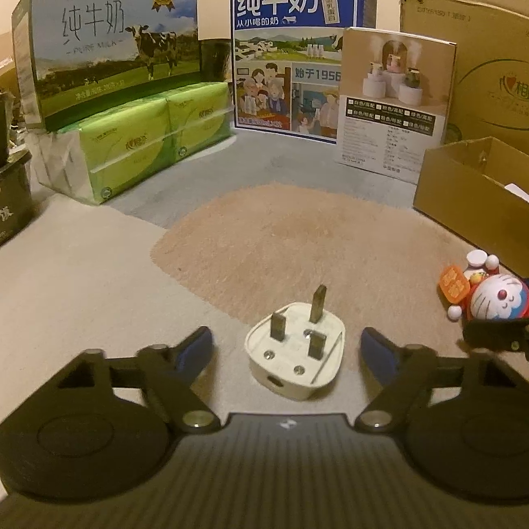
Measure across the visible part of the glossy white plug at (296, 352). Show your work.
Actual size ≈ 5.4 cm
Endpoints: (254, 377), (344, 325)
Apparent size = √((344 - 254)² + (377 - 325)²) = 104 px
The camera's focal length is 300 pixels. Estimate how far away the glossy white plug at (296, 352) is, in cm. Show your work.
Distance from the camera = focal length · actual size / apparent size = 300 · 5.4 / 104 = 15.6 cm
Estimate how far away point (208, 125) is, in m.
0.409
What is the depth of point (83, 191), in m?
0.291
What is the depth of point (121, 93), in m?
0.315
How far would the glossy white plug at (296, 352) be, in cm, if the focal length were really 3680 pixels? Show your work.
Distance from the camera = focal length · actual size / apparent size = 3680 · 5.4 / 104 = 191.1 cm
